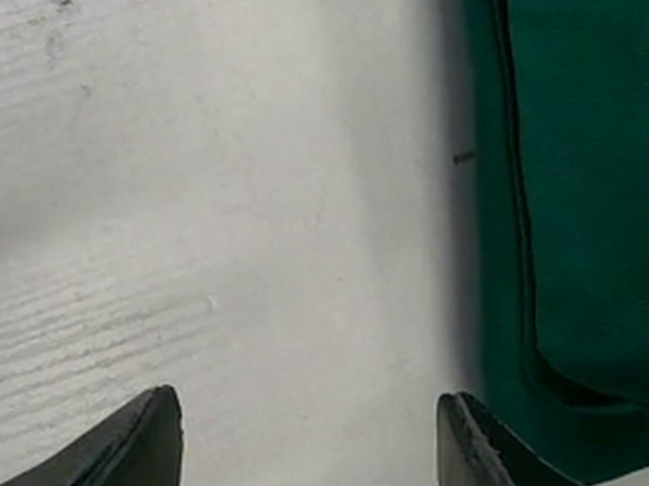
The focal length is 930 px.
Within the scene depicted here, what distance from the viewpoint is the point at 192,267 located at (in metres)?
0.24

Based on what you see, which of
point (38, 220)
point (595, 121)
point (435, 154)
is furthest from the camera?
point (435, 154)

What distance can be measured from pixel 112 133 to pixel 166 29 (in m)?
0.03

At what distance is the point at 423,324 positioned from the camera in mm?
280

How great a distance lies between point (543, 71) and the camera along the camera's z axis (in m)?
0.24

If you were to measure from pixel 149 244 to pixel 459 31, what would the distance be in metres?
0.11

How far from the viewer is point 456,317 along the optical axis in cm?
28.5

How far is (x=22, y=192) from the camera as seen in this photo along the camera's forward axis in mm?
223

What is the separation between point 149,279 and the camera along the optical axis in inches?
9.46

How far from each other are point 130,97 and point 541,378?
135mm

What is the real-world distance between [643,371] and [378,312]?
0.260ft

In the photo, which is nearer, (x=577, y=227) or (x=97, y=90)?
(x=97, y=90)

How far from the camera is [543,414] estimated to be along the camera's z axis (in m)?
0.27

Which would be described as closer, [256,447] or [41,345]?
[41,345]

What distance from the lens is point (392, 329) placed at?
0.28m

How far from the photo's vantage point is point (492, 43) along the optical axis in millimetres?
240

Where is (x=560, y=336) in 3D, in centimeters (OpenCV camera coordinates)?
(6.6, 2.6, 25.6)

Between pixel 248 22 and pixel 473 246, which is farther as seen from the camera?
pixel 473 246

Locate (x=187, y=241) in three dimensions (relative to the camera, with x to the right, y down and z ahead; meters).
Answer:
(-0.035, 0.000, 0.243)

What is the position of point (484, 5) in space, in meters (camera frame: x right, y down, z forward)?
(0.041, -0.060, 0.241)

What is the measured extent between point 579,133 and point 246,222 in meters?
0.09

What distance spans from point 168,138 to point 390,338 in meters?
0.09

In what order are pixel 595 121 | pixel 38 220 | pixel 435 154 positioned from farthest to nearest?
pixel 435 154
pixel 595 121
pixel 38 220
